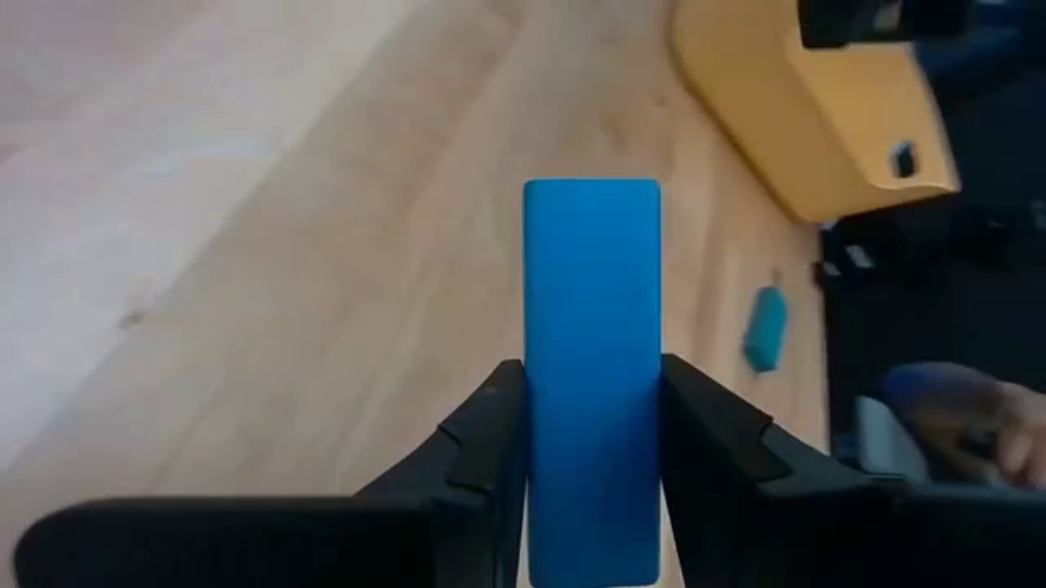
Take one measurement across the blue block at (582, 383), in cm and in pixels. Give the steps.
Actual size ~ 2.2 cm
Edge pixels: (530, 383), (657, 383)
Size in the image = 657 - 530 = 127 px
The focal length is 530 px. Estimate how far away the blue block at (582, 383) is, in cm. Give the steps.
Distance from the camera = focal length * actual size / size in the image = 530 * 2.2 / 127 = 9.2 cm
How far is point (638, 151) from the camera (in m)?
0.345
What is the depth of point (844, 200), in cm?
46.6
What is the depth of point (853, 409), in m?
0.768
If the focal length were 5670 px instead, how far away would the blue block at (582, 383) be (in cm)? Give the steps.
Distance from the camera = focal length * actual size / size in the image = 5670 * 2.2 / 127 = 98.2 cm
